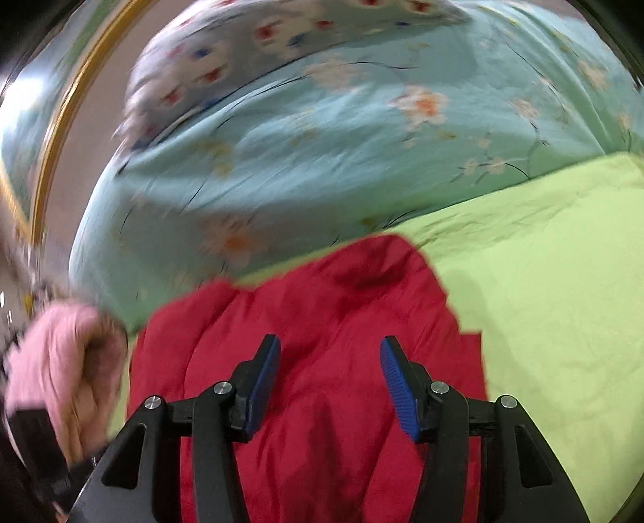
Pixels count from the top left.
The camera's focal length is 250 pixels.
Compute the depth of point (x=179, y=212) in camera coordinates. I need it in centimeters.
Somewhere near 31.6 cm.
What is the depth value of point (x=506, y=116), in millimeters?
Looks like 213 mm.
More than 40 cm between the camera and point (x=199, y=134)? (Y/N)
N
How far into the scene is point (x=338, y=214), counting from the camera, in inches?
Maybe 12.5 in.
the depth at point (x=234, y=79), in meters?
Point (x=234, y=79) sits about 0.242 m away.
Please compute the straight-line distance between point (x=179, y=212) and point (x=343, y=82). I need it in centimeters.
It's about 29.0 cm.
